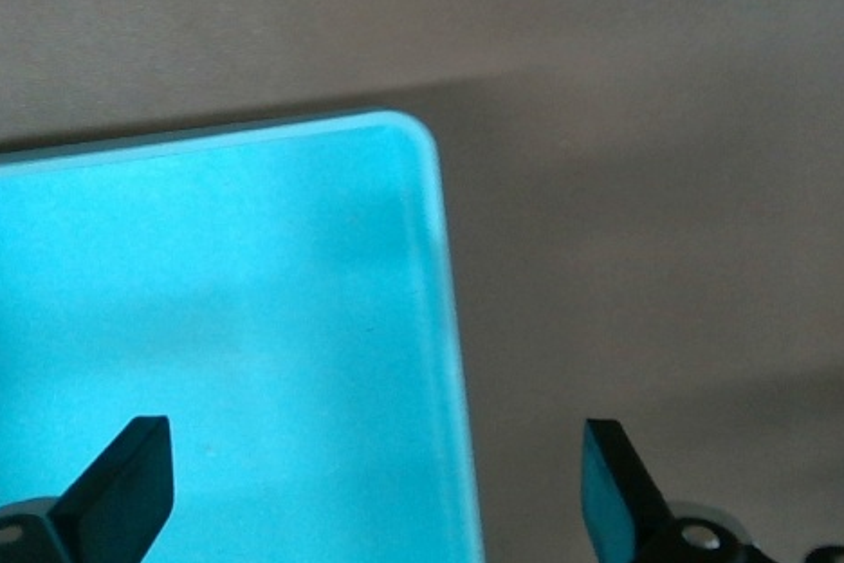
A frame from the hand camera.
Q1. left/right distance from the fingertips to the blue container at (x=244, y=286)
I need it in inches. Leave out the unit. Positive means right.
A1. -2.7

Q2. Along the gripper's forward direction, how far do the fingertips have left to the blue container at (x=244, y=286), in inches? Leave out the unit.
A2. 6.0

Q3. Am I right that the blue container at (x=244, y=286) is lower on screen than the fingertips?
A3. no

